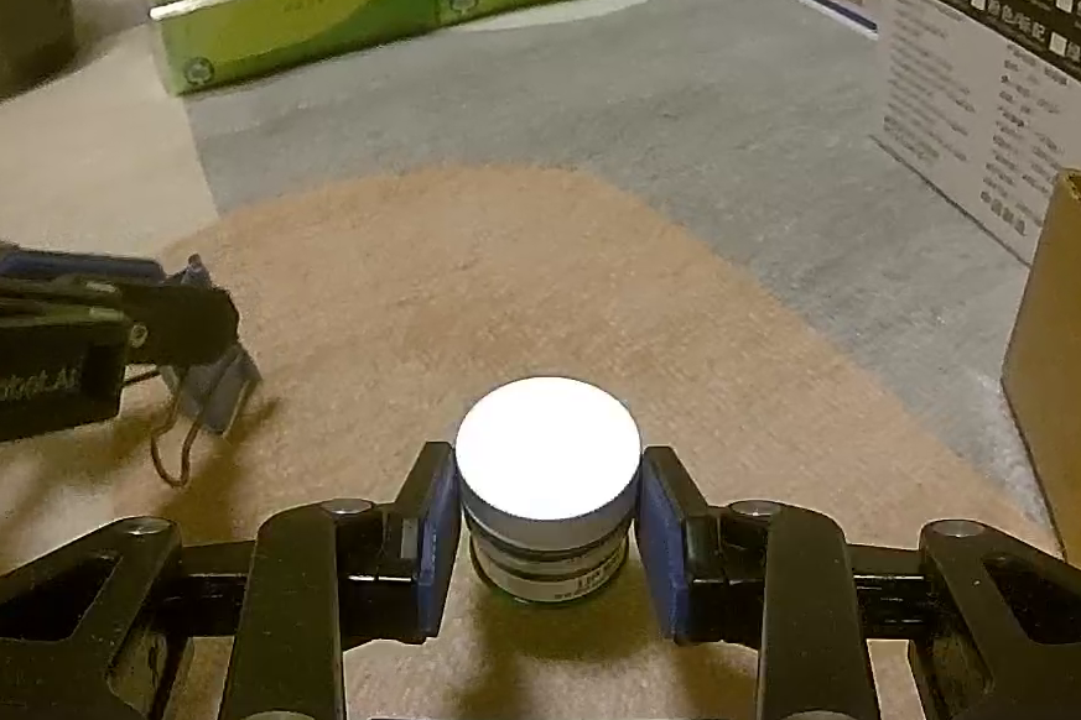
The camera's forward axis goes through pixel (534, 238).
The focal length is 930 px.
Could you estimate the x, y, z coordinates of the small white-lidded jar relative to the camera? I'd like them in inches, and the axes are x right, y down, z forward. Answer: (0.0, 1.2, 5.1)
